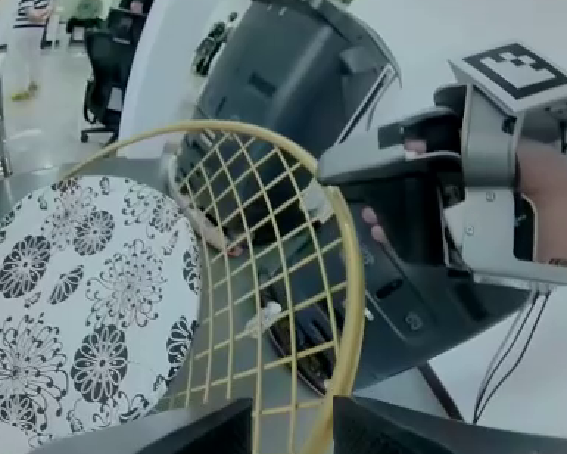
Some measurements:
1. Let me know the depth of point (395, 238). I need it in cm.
17.9 cm
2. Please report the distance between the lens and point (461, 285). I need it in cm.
44.1 cm
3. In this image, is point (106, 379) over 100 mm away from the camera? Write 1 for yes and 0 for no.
1
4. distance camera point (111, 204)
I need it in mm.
340 mm
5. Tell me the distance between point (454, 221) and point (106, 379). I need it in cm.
37.0 cm
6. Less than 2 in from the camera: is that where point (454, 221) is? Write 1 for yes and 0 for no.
0
